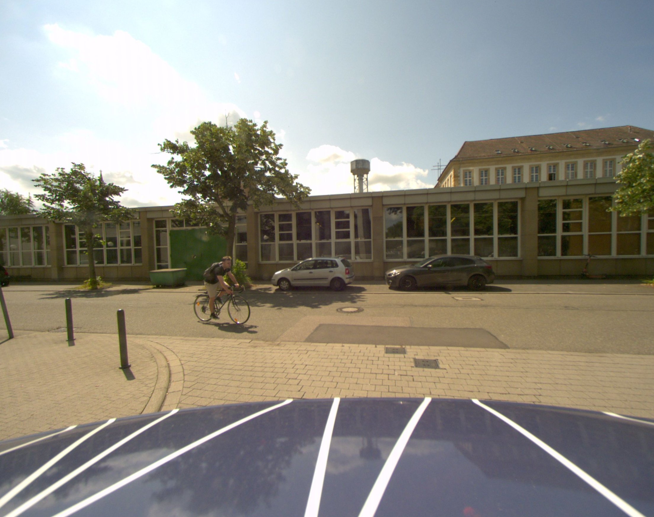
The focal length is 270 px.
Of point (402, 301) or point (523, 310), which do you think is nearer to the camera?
point (523, 310)

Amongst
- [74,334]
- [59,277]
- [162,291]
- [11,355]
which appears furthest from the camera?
[59,277]

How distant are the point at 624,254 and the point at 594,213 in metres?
2.43

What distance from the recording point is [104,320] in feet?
26.5

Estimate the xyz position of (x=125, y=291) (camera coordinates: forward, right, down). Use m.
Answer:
(14.54, -10.51, 1.76)

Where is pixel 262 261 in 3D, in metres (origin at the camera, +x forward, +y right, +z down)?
(17.15, -3.98, 0.17)

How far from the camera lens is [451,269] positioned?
422 inches

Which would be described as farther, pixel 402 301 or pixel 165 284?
pixel 165 284

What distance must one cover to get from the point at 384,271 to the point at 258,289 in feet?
22.6

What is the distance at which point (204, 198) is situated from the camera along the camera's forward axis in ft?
44.0

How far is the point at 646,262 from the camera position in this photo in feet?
40.5

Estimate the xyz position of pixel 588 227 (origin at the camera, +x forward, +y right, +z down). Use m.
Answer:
(12.85, 13.07, -1.53)

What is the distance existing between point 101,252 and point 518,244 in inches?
1048

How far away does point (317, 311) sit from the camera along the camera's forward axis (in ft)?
27.2

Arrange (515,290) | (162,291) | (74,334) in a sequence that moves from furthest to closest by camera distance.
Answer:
1. (162,291)
2. (515,290)
3. (74,334)

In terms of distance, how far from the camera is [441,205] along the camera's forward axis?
14.0 meters

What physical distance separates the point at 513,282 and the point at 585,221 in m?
4.47

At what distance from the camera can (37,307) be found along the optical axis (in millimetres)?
10568

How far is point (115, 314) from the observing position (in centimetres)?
879

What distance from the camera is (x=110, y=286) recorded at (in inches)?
637

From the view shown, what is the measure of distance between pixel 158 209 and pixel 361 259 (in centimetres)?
1333

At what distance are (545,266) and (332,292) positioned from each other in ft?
36.2

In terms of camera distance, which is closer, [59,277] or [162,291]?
[162,291]
